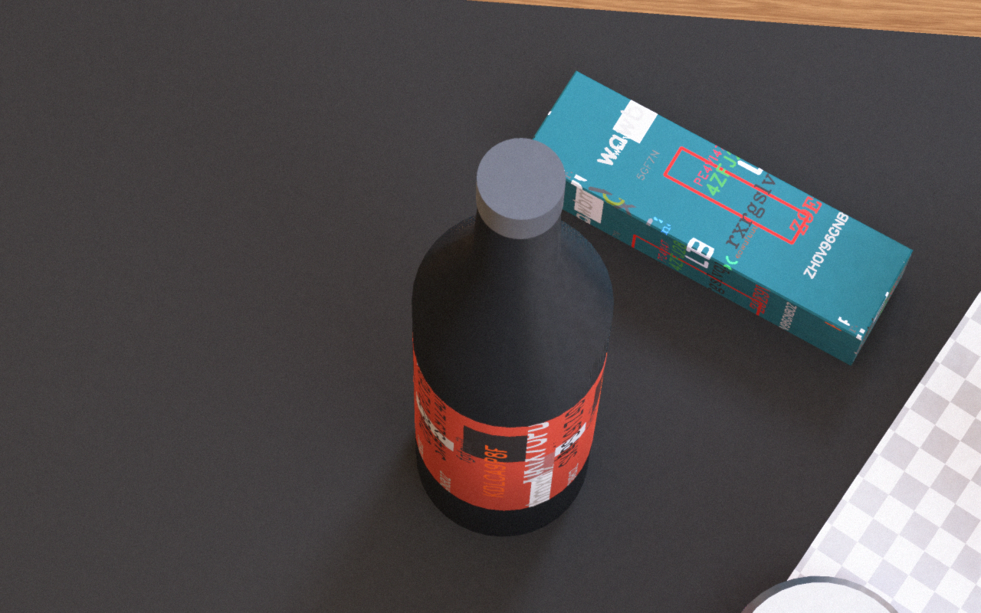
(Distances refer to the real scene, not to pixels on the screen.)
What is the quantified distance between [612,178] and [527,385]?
0.732ft

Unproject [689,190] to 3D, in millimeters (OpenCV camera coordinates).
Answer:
(88, -51, 1208)

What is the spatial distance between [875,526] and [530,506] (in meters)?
0.157

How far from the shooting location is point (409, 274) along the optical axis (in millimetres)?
1228

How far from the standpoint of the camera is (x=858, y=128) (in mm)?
1257

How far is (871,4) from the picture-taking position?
2.173m

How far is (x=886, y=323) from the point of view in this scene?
4.013 ft

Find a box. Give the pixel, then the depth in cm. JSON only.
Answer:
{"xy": [721, 219], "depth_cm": 120.3}

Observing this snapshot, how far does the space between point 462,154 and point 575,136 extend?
6.1 centimetres

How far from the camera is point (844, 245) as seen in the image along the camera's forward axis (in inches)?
47.22

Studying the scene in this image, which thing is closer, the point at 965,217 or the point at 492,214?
the point at 492,214

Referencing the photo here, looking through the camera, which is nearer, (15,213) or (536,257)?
(536,257)

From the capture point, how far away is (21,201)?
4.059 feet

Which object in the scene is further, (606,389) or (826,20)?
(826,20)

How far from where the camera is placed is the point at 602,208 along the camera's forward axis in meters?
1.214

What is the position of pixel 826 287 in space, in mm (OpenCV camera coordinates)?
(147, -8, 1192)

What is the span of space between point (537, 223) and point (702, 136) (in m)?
0.350

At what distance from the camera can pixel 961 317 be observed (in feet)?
4.018
